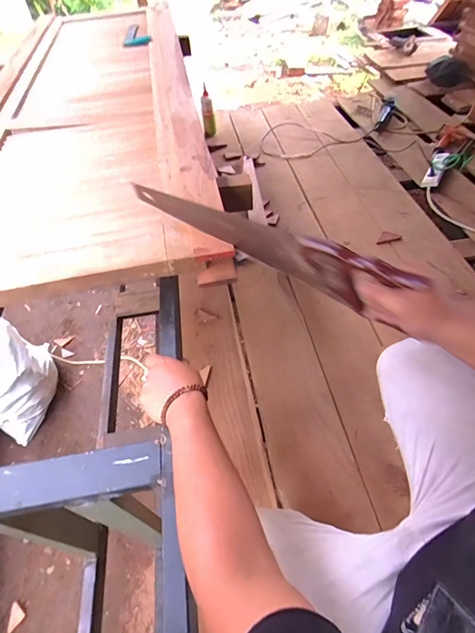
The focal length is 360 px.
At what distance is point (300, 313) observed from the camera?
107.6cm

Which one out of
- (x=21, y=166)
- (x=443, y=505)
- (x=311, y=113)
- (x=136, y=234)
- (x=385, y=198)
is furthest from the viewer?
(x=311, y=113)

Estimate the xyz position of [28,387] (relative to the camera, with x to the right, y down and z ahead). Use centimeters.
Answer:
(-87.4, 29.8, 150.0)

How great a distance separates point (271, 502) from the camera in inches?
30.97

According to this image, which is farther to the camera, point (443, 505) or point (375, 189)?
point (375, 189)

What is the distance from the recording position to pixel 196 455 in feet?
1.32

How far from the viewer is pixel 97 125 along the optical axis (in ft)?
2.91

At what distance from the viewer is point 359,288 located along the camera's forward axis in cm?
45.2

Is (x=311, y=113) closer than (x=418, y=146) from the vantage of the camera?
No

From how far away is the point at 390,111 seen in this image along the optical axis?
1742mm

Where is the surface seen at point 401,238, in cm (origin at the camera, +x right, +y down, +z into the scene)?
(58.0, -27.8, 127.2)

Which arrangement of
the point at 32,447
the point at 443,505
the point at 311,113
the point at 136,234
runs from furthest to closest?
the point at 311,113
the point at 32,447
the point at 136,234
the point at 443,505

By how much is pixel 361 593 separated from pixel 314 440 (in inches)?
16.91

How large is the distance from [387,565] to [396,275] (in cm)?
35.1

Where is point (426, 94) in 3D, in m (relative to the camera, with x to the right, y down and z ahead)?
(0.985, -1.156, 1.870)

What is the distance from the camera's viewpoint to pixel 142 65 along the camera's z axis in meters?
1.12

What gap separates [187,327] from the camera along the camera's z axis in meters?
1.09

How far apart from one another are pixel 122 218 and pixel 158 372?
0.31 metres

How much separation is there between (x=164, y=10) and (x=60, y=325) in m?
1.61

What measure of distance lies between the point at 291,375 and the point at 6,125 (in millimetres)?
962

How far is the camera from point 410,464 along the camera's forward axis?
1.740ft

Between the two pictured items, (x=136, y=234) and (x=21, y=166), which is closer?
(x=136, y=234)

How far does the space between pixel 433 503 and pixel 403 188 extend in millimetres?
1359
